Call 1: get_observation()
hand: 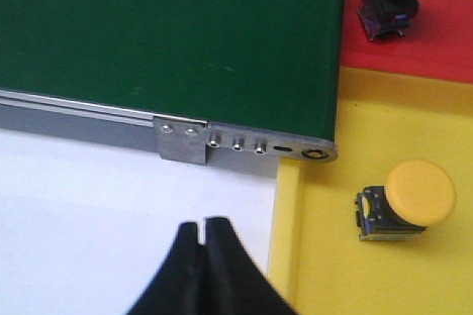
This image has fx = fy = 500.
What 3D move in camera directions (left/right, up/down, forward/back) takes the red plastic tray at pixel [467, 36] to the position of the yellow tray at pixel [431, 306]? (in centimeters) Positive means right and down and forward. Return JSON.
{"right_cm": -6.7, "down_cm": 18.8, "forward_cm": -8.3}
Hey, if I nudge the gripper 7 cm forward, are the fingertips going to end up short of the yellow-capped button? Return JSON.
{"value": true}
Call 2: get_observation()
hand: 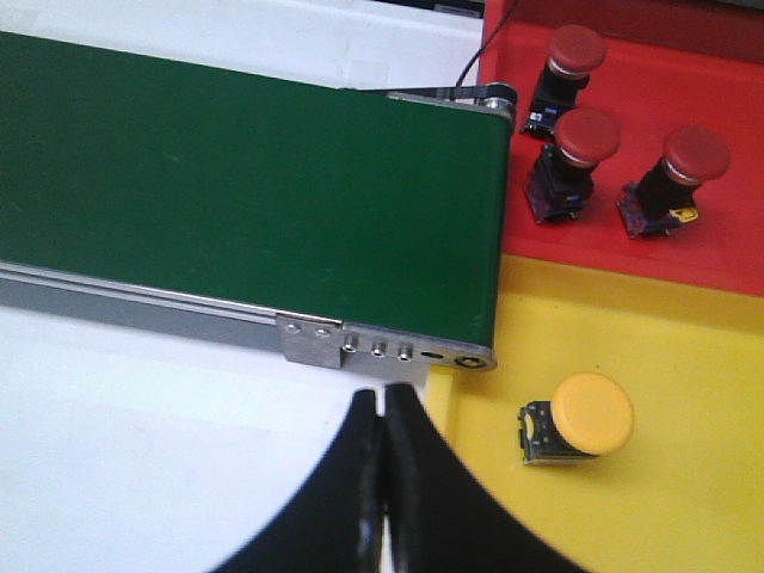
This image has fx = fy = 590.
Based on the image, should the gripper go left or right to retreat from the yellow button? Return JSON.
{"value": "left"}
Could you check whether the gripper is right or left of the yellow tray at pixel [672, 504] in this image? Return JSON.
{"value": "left"}
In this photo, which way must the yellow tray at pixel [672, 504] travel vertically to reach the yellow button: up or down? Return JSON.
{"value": "up"}
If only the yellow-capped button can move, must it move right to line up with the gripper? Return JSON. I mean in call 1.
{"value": false}
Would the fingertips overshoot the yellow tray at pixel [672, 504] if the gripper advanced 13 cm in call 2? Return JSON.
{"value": false}
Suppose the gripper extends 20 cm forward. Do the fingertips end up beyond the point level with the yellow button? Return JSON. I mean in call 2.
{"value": true}
